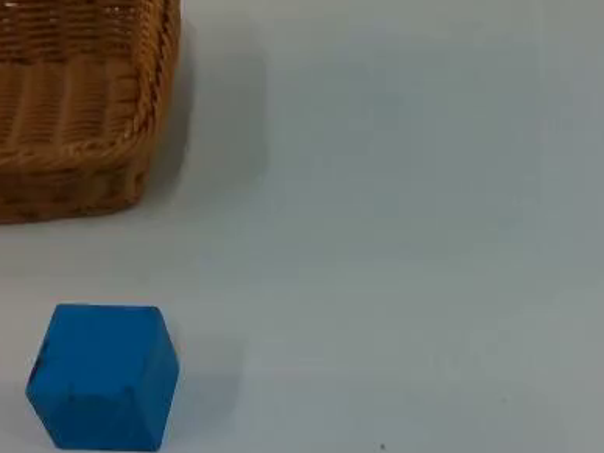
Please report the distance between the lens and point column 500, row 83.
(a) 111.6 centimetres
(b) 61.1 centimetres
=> b
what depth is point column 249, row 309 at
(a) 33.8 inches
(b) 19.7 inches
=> b
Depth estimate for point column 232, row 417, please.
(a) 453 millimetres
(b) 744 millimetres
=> a
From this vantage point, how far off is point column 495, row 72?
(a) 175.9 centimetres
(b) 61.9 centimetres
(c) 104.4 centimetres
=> b
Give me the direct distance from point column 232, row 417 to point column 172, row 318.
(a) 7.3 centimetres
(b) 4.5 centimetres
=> a
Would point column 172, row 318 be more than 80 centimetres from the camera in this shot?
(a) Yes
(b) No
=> b
